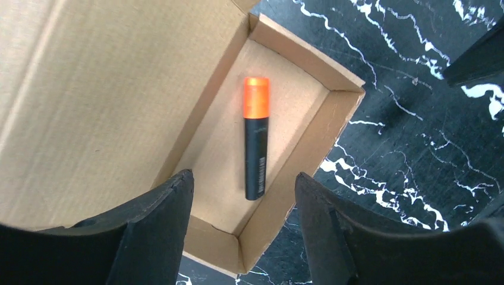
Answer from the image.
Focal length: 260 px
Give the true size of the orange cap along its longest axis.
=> close to 0.032 m
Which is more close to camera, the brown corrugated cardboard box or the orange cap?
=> Going with the brown corrugated cardboard box.
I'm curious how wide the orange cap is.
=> Somewhere near 0.020 m.
